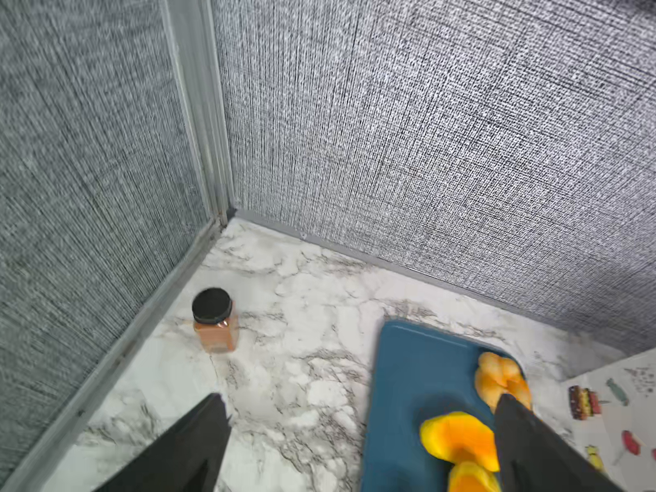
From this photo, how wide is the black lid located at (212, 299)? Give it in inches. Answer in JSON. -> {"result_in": 1.7}
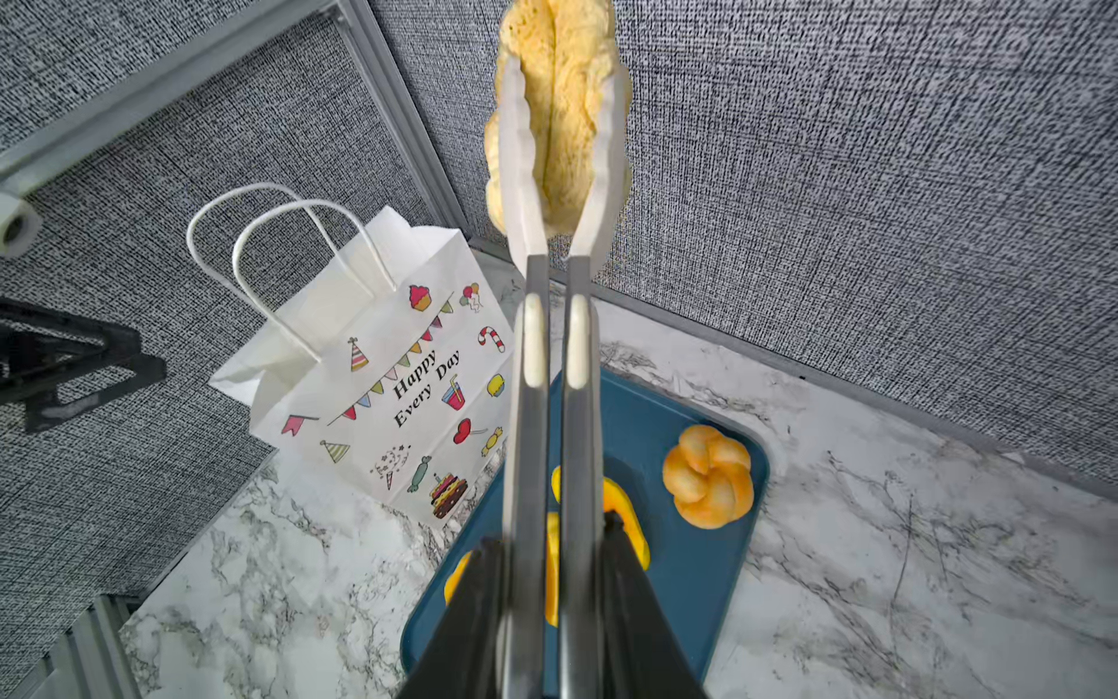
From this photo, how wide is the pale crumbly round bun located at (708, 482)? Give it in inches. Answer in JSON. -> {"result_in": 3.6}
